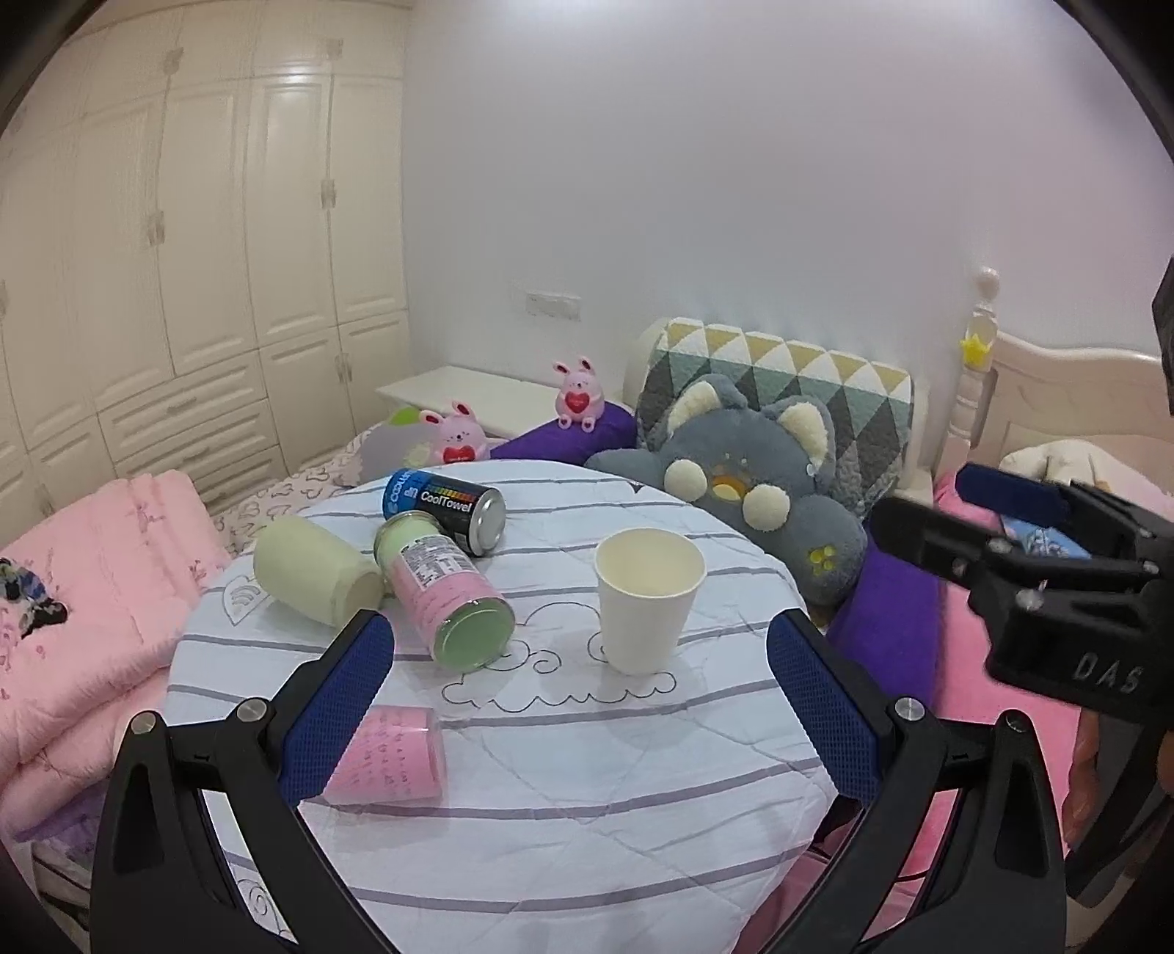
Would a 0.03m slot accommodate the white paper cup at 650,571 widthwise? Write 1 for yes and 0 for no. 0
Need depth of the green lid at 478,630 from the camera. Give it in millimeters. 291mm
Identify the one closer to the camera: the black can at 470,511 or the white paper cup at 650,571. the white paper cup
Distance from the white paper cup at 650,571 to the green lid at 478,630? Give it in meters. 0.126m
